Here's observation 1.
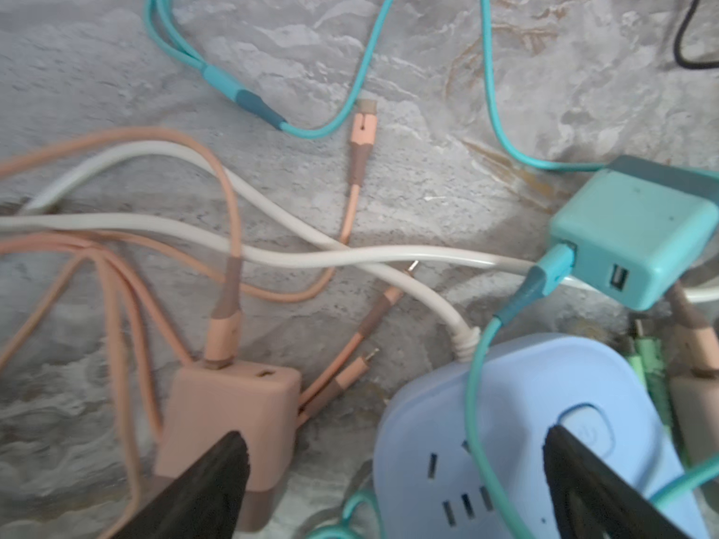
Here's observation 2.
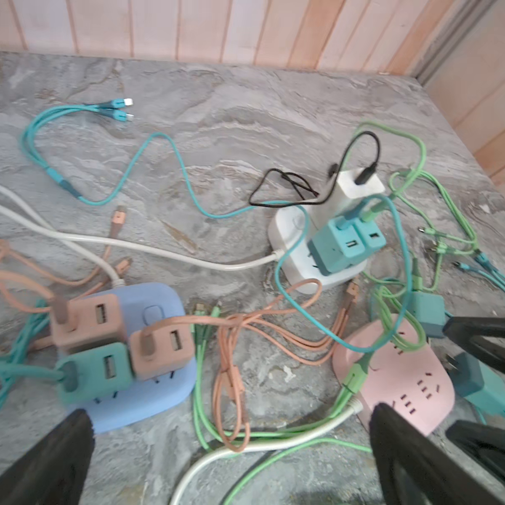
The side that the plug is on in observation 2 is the left.
